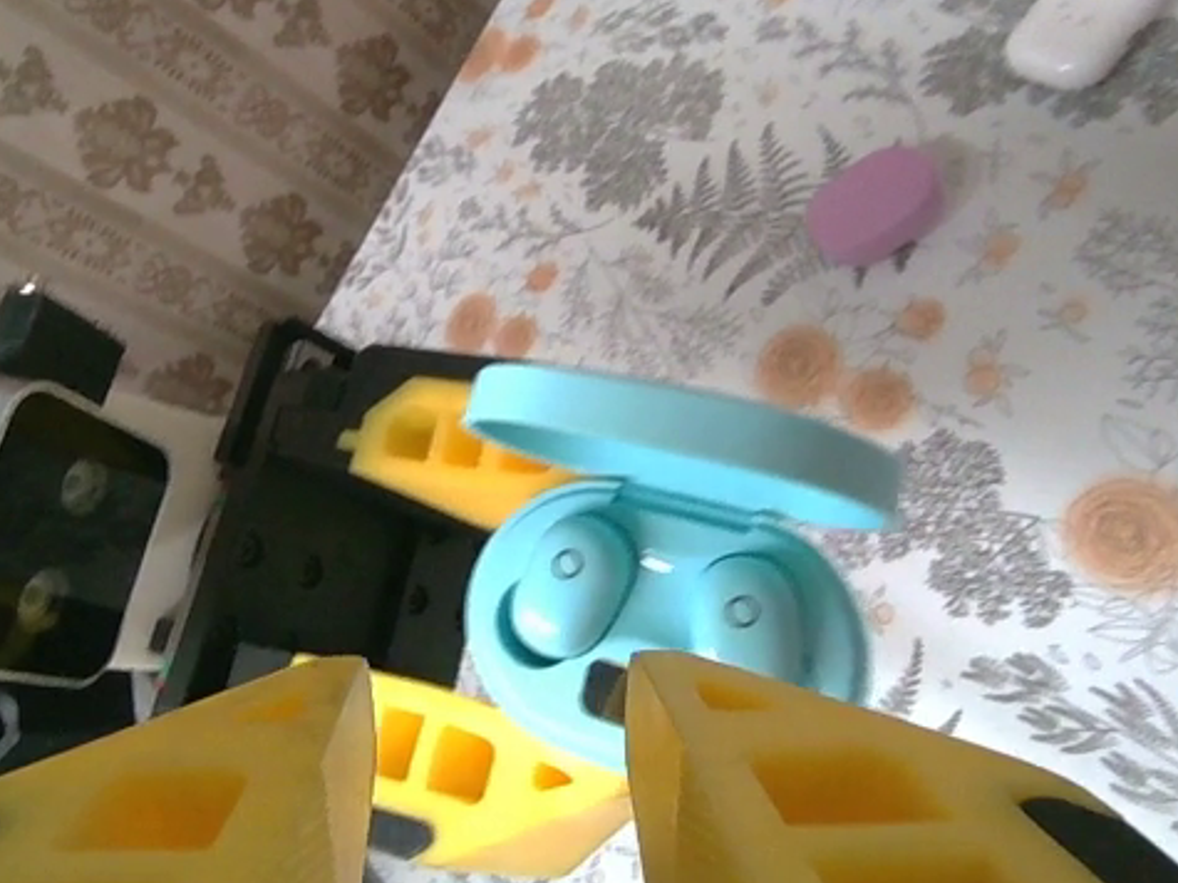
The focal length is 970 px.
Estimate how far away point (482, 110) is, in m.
0.678
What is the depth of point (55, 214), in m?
0.642
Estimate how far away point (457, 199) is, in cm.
65.5
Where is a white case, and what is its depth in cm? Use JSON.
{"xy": [1082, 18], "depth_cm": 40.3}
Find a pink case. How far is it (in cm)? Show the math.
Position in the image: (874, 202)
Endpoints: (816, 244), (938, 167)
Apparent span = sqrt((938 - 816)^2 + (244 - 167)^2) = 144 px
Actual span: about 6.1 cm
Depth = focal length * actual span / apparent span = 970 * 6.1 / 144 = 41.1 cm
